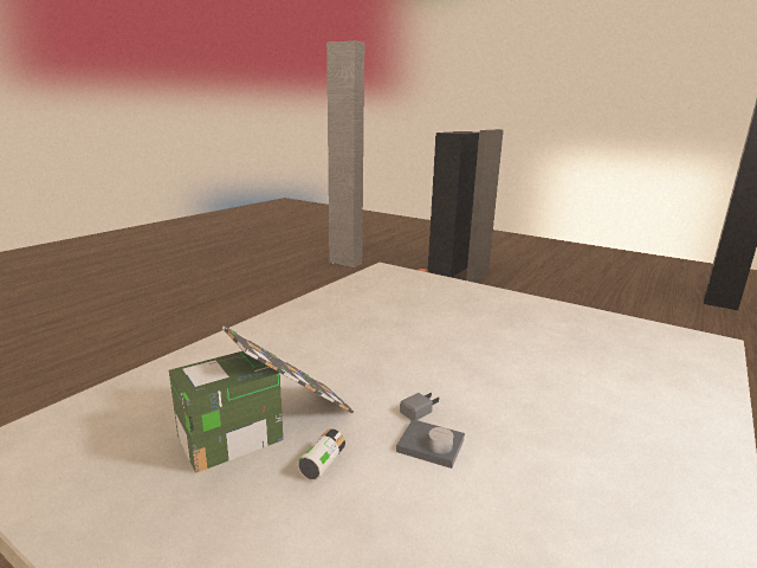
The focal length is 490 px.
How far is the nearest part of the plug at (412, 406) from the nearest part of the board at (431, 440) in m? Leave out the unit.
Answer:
0.006
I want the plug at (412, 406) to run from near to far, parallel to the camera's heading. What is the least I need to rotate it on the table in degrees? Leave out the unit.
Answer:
48
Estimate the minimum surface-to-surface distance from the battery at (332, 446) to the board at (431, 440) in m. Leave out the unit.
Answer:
0.053
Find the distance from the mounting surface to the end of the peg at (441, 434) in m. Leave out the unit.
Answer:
0.014
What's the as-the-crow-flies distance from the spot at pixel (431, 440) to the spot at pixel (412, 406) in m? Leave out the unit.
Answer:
0.067
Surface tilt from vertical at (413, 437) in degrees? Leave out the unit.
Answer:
90
